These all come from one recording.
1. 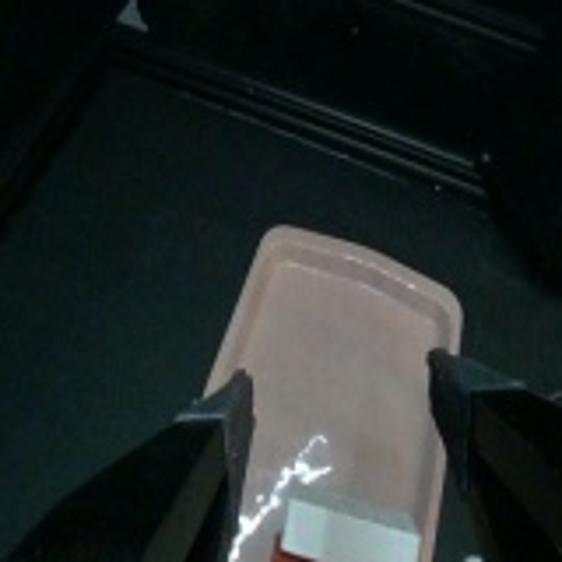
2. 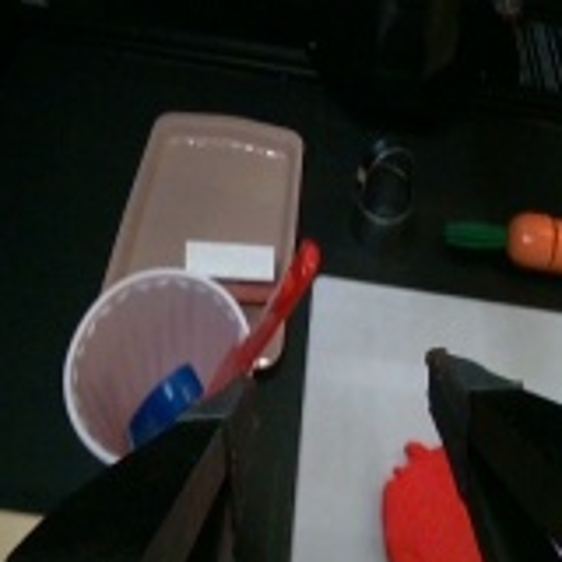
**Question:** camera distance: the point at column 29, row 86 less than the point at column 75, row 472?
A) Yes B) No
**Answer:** B

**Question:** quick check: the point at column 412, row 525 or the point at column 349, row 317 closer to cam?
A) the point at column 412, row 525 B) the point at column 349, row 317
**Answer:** A

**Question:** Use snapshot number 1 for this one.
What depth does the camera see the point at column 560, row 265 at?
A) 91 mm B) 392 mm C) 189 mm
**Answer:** B

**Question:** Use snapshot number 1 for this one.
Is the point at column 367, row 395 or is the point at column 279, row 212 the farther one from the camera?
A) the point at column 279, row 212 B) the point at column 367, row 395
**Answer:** A

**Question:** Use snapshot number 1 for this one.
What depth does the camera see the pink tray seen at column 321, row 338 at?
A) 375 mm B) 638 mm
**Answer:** A

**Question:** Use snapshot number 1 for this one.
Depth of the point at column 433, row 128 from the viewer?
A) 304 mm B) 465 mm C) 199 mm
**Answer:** B

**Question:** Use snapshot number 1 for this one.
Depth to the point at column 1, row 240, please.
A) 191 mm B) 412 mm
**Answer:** B

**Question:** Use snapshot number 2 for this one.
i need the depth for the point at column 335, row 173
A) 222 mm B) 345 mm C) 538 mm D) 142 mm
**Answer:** C

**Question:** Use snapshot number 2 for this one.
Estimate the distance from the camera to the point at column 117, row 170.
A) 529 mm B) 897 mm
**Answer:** A

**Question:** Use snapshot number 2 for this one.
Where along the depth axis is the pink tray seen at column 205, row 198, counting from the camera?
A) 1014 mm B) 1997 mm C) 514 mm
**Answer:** C

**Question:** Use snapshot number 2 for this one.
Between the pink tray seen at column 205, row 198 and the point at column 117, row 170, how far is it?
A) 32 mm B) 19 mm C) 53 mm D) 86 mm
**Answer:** D

